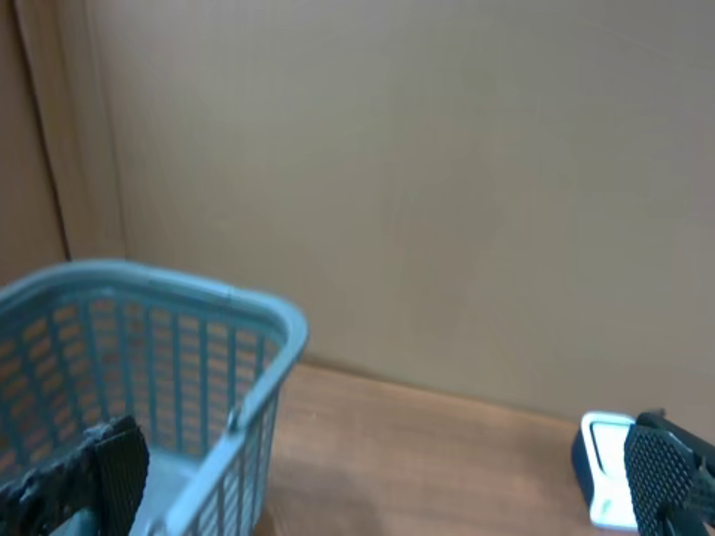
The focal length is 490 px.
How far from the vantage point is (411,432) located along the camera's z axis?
723 millimetres

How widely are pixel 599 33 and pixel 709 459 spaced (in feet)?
1.863

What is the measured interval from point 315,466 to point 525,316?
14.46 inches

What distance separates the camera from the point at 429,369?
79.8 cm

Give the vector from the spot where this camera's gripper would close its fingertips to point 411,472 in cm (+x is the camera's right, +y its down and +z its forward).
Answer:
(7.0, 24.7, 56.3)

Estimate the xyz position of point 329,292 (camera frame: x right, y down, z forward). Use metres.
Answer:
(-0.042, 0.039, 0.772)

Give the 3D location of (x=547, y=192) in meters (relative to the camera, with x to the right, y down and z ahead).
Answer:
(0.245, -0.097, 0.606)

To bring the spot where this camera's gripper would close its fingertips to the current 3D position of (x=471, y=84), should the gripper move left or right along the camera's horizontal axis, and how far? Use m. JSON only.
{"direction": "right", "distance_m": 0.131}

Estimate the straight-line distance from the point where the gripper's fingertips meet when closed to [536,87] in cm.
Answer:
55.6

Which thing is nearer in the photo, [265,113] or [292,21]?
[292,21]

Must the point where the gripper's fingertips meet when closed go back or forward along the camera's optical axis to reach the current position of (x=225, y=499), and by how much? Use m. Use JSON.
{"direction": "forward", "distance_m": 0.291}

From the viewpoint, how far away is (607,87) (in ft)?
1.746

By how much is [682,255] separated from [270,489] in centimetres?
61.5

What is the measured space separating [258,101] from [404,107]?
19.5 centimetres

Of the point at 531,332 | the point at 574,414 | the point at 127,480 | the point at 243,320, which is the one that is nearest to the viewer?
the point at 127,480

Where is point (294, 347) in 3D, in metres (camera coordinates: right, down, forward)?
(-0.056, 0.071, 0.437)

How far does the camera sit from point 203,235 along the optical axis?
0.780m

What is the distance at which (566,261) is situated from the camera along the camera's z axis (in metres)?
0.645

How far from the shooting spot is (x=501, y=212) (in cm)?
63.4

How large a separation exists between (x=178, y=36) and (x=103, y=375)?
1.402 feet

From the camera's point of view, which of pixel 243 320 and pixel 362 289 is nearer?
pixel 243 320

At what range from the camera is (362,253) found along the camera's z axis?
72.2 cm

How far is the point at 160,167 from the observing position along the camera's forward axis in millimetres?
736

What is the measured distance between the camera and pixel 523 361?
0.743 meters

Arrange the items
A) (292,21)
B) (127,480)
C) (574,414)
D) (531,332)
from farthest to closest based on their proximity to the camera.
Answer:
(574,414), (531,332), (292,21), (127,480)

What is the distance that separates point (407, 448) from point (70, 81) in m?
0.677

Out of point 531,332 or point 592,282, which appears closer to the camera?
point 592,282
